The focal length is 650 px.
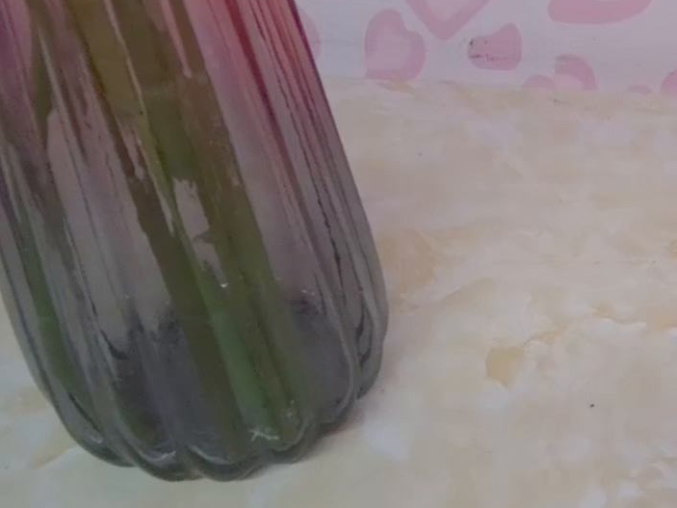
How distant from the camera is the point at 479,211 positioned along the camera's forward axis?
322mm

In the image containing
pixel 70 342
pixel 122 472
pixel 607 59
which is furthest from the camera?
pixel 607 59

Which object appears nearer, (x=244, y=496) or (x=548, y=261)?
(x=244, y=496)

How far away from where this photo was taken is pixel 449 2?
449mm

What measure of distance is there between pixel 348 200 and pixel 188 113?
0.191 ft

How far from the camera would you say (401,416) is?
0.228 m

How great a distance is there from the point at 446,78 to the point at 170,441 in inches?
13.45

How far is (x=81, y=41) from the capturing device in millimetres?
155

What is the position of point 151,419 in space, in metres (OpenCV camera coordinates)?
(-0.048, 0.044, 0.202)

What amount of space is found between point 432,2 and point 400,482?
0.334 meters

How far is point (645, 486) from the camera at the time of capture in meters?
0.188

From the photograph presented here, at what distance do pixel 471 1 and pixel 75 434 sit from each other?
349 millimetres

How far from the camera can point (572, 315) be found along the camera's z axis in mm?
255

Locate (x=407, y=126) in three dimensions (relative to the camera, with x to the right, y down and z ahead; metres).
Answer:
(0.043, -0.068, 0.395)

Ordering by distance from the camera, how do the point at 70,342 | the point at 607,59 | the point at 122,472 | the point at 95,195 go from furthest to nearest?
the point at 607,59 → the point at 122,472 → the point at 70,342 → the point at 95,195

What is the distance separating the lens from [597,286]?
26.7 centimetres

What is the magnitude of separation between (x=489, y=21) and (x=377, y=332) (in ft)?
0.982

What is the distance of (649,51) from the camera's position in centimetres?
43.6

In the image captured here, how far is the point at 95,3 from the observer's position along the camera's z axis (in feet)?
0.495

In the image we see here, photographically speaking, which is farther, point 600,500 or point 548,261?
point 548,261

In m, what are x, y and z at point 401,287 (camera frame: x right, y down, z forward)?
(0.027, 0.014, 0.283)

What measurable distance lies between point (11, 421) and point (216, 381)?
93mm

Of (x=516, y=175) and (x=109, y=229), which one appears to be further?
(x=516, y=175)
